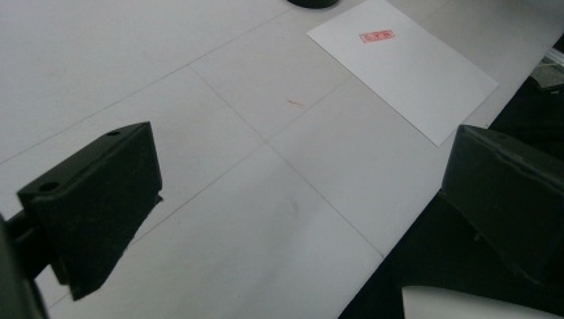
(1) Give the 3D distance separating point [363, 215] and point [79, 293]. [centimetres]
Solution: 16.0 cm
(2) Please give distance of point [83, 278] from point [367, 92]. [centimetres]
Solution: 22.5 cm
(3) Give me the depth of point [363, 215]. [centimetres]
Solution: 18.9 cm
(4) Which object has the greater depth, point [367, 92] or point [329, 257]?
Solution: point [367, 92]
